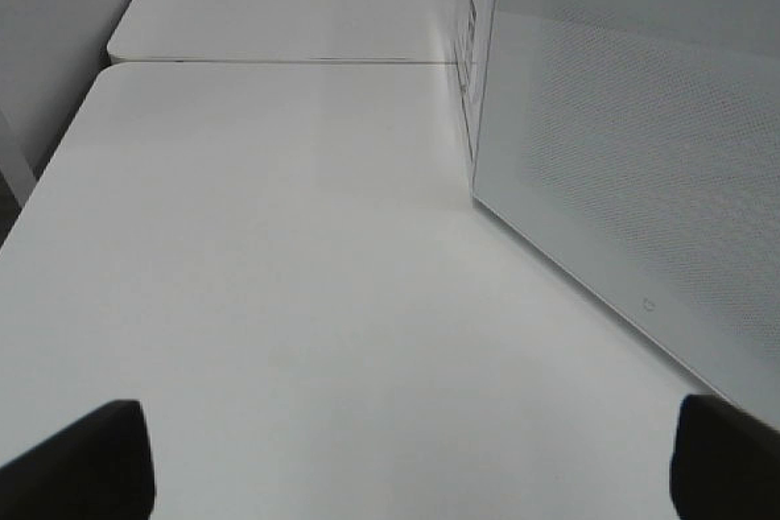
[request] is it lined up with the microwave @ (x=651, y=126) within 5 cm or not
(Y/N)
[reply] N
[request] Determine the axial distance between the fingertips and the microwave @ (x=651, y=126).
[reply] roughly 26.2 cm
